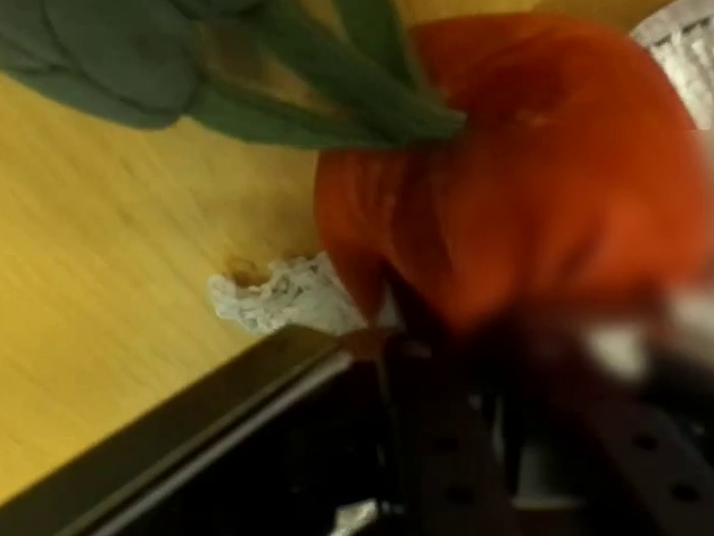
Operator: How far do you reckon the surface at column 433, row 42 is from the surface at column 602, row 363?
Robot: Straight-line distance, the surface at column 433, row 42 to the surface at column 602, row 363: 7cm.
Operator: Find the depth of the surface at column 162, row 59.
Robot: From the look of it, the surface at column 162, row 59 is 14cm from the camera.
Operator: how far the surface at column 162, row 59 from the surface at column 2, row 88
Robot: Between the surface at column 162, row 59 and the surface at column 2, row 88, the distance is 5cm.
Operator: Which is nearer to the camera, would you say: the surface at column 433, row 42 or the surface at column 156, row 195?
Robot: For the surface at column 433, row 42 versus the surface at column 156, row 195, closer to the camera is the surface at column 433, row 42.
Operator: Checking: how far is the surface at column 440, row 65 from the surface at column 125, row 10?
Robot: The distance of the surface at column 440, row 65 from the surface at column 125, row 10 is about 6cm.
